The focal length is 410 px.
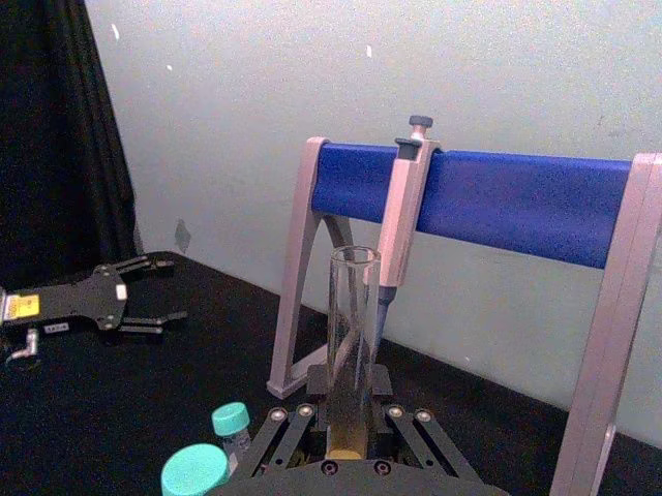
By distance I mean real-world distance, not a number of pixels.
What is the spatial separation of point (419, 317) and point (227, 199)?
404 mm

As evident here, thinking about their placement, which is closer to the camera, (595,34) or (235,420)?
(235,420)

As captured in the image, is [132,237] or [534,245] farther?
[132,237]

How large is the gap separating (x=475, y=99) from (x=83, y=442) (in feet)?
1.660

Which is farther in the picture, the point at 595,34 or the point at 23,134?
the point at 23,134

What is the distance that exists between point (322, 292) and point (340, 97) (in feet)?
0.933

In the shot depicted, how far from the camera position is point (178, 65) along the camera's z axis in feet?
2.322

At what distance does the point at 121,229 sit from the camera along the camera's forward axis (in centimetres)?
97.5

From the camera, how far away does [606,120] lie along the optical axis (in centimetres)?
33.3

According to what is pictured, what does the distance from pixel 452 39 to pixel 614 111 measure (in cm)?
16.0

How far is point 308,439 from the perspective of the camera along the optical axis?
128 millimetres

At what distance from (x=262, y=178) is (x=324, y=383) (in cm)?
53.6

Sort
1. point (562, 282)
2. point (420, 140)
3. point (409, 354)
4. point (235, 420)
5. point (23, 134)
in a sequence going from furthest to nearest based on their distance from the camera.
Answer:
point (23, 134) → point (409, 354) → point (562, 282) → point (420, 140) → point (235, 420)

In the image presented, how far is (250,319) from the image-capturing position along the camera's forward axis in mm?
614

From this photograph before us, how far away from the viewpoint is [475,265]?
0.445m

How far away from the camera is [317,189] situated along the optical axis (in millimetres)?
408

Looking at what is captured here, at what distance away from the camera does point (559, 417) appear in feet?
1.332

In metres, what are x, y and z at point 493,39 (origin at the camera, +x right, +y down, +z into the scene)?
(0.152, -0.192, 0.371)

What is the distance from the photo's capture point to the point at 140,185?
0.935m

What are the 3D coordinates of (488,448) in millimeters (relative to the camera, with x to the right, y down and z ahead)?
(148, 185, 372)

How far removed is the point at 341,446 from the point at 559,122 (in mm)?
343

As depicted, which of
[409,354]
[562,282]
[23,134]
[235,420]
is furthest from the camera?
[23,134]

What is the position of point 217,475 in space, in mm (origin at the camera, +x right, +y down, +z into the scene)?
(-57, 118, 209)
